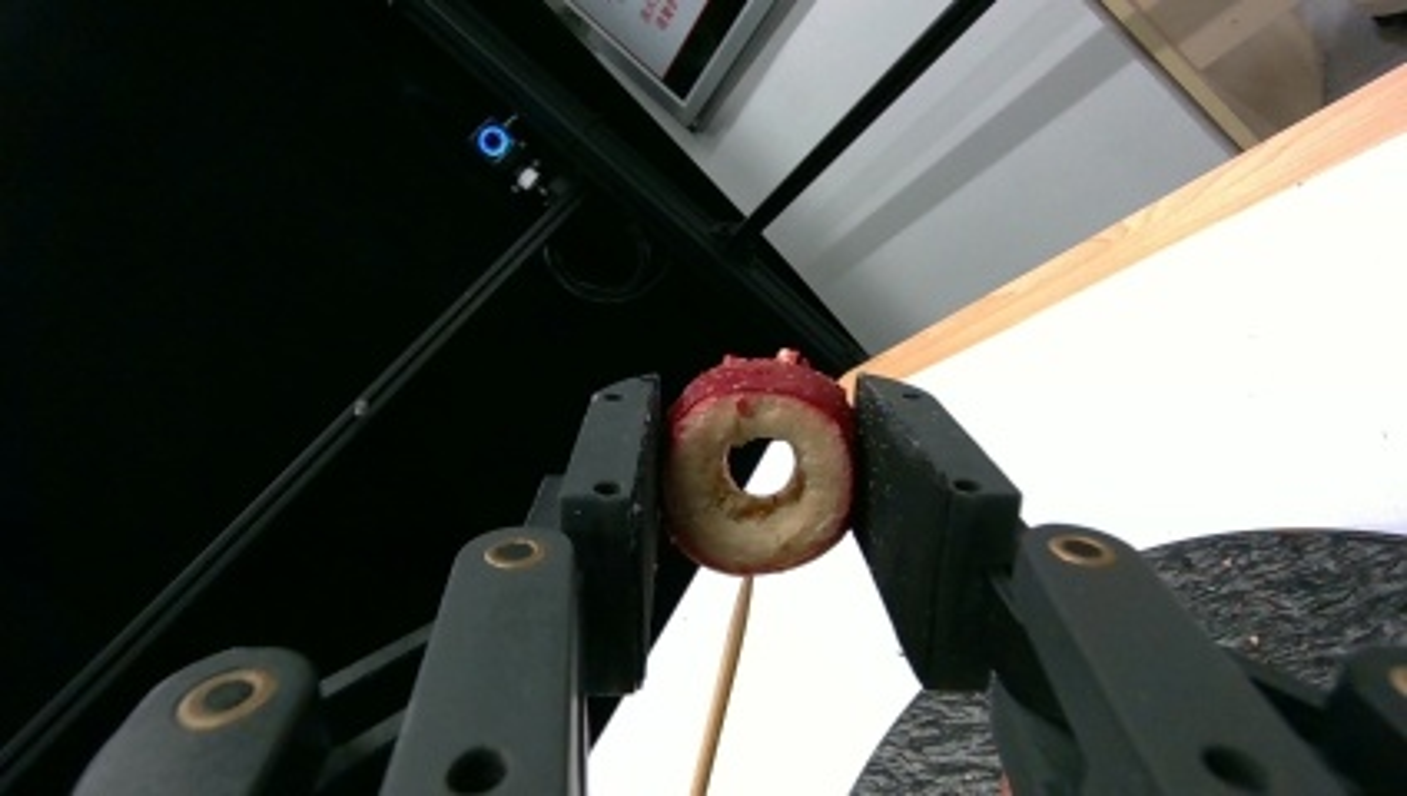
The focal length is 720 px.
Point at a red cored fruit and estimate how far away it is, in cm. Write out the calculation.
Pixel: (758, 399)
Endpoints: (668, 461), (851, 461)
Size in pixels = 851 - 668 = 183 px
True size ≈ 2.4 cm
Distance from the camera = focal length · true size / size in pixels = 720 · 2.4 / 183 = 9.4 cm
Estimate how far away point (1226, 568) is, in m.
0.177
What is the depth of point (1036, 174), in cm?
132.3
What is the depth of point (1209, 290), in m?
0.288
